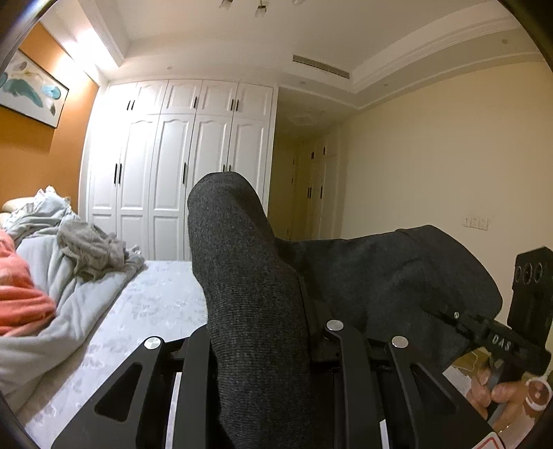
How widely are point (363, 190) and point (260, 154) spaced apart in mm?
1286

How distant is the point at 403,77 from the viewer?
4.484 ft

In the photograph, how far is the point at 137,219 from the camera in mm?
1830

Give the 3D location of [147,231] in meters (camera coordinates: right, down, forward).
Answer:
(-1.320, -0.005, 1.875)

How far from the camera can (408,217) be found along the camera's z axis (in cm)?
174.4

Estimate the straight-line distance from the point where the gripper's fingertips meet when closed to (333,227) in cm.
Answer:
302.3

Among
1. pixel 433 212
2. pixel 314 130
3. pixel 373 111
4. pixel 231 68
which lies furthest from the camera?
pixel 314 130

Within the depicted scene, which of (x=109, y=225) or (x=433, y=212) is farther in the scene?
(x=109, y=225)

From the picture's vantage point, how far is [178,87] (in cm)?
170.6

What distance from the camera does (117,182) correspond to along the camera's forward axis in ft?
5.568

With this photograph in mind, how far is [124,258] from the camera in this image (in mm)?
1042

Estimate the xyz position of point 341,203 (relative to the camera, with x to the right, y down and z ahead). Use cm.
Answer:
(87.9, -40.0, 286.9)

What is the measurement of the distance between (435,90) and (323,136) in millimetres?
2208

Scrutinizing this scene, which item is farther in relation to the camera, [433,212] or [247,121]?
[247,121]

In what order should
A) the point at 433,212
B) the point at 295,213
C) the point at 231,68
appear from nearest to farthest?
1. the point at 433,212
2. the point at 231,68
3. the point at 295,213

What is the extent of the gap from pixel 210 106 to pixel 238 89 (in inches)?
14.09

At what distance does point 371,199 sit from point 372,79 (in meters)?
1.368

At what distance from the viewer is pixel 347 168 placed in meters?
2.721

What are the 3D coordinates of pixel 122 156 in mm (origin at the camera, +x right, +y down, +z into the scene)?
(-1589, -777, 1670)

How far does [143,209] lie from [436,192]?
271.2 centimetres

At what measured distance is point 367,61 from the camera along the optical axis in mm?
1578

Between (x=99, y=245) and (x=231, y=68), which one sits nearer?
(x=99, y=245)

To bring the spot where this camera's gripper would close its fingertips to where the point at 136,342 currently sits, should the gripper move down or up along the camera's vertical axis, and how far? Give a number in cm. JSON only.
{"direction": "down", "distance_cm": 33.6}

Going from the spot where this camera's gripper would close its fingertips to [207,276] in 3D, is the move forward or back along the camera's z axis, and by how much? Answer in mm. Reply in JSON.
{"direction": "back", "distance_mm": 39}

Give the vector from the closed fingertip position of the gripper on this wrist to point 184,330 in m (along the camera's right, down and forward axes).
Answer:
(-0.340, 0.324, 0.536)

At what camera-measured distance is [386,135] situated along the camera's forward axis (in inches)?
78.07

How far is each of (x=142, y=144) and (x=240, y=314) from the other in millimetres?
2318
